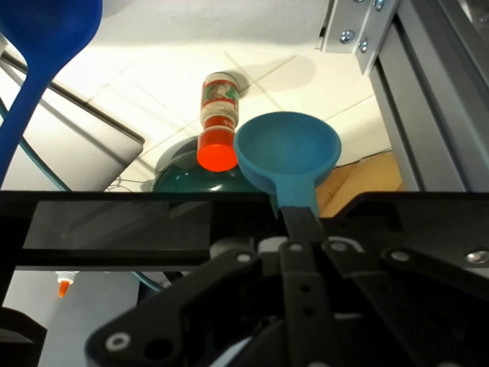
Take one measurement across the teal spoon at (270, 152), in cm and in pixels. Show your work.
Physical size ≈ 5.9 cm
Opposite edges: (234, 139), (329, 174)
Size in pixels = √((329 − 234)² + (174 − 139)²) = 101 px
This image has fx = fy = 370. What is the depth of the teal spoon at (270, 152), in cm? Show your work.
Distance = focal length × physical size ÷ size in pixels = 370 × 5.9 ÷ 101 = 21.6 cm
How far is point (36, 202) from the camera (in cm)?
17.1
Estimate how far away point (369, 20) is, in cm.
31.9
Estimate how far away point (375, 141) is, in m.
0.530
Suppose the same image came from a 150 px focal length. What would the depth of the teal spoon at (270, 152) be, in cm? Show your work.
Distance = focal length × physical size ÷ size in pixels = 150 × 5.9 ÷ 101 = 8.8 cm
